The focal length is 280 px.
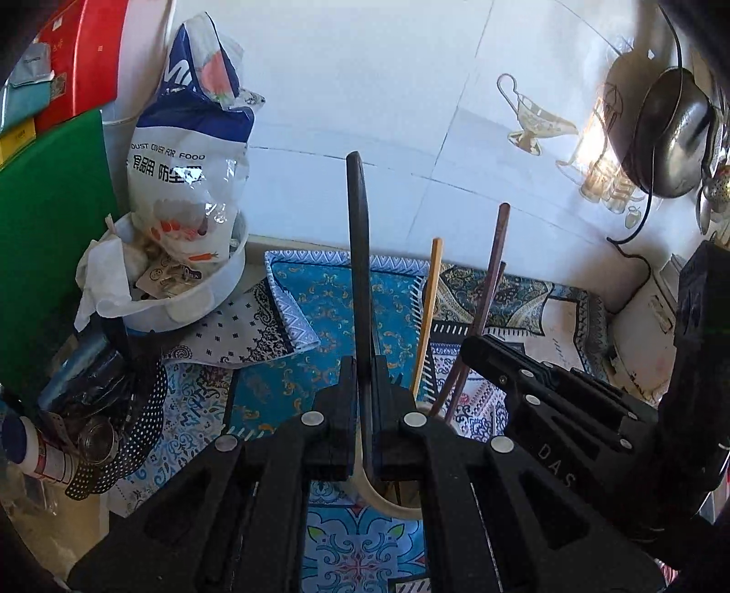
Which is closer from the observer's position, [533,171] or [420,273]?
[533,171]

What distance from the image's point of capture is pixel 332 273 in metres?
0.384

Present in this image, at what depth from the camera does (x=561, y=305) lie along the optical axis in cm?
44.1

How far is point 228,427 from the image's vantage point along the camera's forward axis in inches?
9.00

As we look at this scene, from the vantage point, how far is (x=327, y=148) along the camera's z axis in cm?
27.9

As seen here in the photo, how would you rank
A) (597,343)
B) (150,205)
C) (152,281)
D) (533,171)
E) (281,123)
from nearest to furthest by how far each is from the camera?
(150,205) < (152,281) < (281,123) < (533,171) < (597,343)

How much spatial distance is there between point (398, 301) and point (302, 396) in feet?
0.634

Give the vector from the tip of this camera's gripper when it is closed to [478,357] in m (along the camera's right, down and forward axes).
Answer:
(0.062, 0.000, 0.012)

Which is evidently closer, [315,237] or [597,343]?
[315,237]

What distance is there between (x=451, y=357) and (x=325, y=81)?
0.360 meters

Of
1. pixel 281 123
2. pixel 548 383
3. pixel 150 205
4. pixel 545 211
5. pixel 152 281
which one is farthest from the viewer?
pixel 545 211

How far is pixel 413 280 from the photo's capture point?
1.313ft

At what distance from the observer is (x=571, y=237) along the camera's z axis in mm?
352

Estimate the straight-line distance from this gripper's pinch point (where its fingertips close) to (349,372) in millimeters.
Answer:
27

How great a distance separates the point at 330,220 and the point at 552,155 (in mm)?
303

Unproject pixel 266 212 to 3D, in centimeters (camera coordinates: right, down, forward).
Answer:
(-12.8, -10.4, 33.5)

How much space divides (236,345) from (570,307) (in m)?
0.566

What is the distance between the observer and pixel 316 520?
0.188 m

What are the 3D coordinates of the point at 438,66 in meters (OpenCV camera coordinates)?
(0.073, -0.229, 0.208)

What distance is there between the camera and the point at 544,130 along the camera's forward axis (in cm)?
24.3

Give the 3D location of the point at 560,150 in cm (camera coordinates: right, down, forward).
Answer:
(24.7, -18.1, 25.7)

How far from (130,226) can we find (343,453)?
35.1cm

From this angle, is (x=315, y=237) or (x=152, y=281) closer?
(x=152, y=281)

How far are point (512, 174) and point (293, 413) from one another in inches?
14.63

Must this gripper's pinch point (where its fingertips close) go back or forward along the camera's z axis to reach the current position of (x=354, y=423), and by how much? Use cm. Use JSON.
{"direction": "back", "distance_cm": 5.2}

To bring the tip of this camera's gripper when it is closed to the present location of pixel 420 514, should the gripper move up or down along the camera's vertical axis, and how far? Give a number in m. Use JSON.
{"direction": "down", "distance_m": 0.111}

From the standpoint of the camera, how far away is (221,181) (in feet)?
0.650
